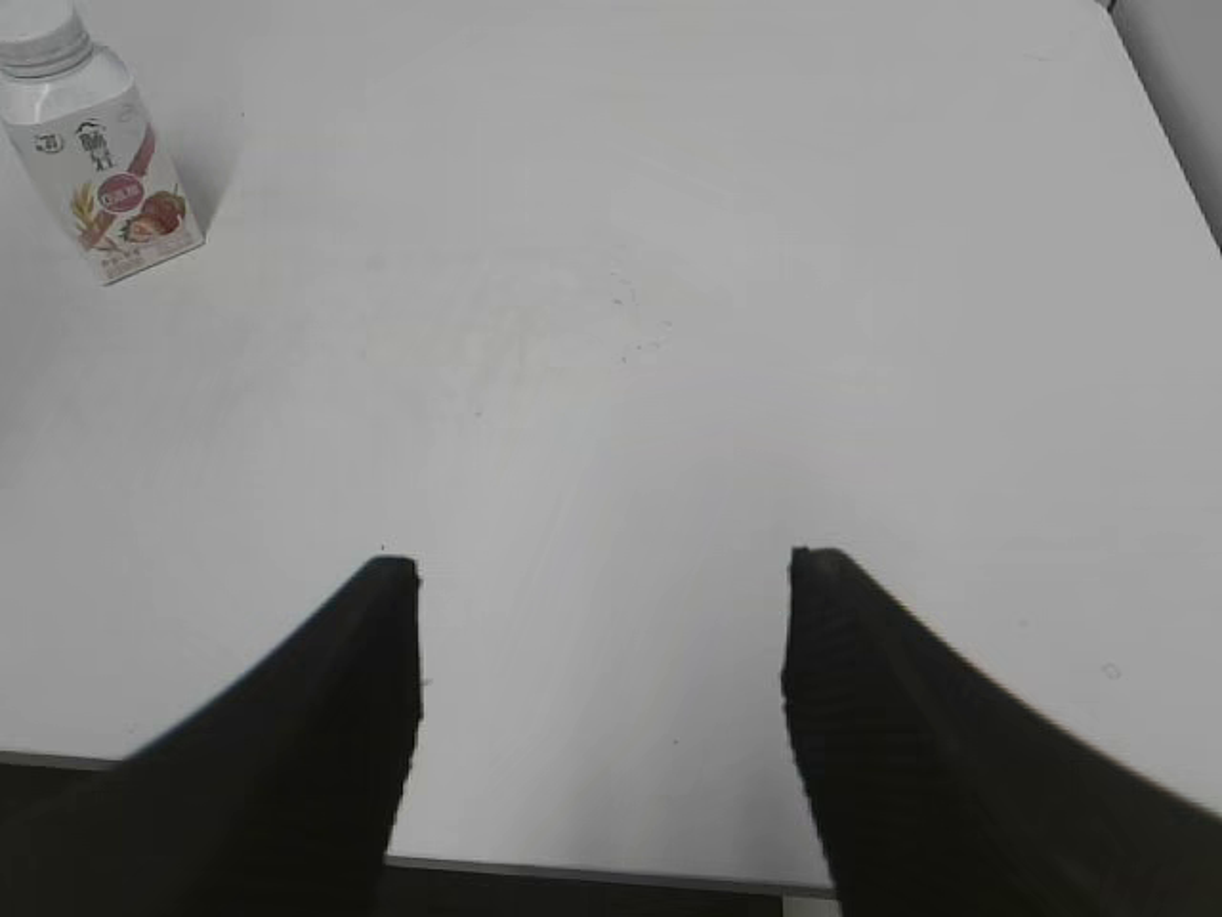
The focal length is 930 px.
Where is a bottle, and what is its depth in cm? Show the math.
Pixel: (98, 169)
Opposite edges: (22, 160), (143, 103)
Size in pixels = √((143 - 22)² + (160 - 103)²) = 134 px
True size ≈ 5.4 cm
Distance from the camera = focal length · true size / size in pixels = 930 · 5.4 / 134 = 37.5 cm
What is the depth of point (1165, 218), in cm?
51.9
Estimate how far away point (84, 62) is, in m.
0.380
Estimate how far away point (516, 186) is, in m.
0.527
